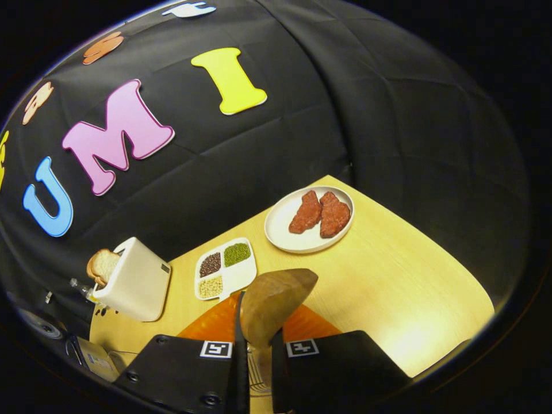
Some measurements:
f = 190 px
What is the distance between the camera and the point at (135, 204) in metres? 0.485m
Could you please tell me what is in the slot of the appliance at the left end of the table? A slice of bread is in the toaster.
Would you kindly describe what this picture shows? A gripper holds a brownish object above a light wooden table with various foods and a small appliance, in front of a black cloth backdrop with colourful letters.
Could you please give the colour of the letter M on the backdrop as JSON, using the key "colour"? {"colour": "pink"}
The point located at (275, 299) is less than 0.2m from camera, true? Yes
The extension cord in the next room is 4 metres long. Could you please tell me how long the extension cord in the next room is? The extension cord in the next room is 4 metres long.
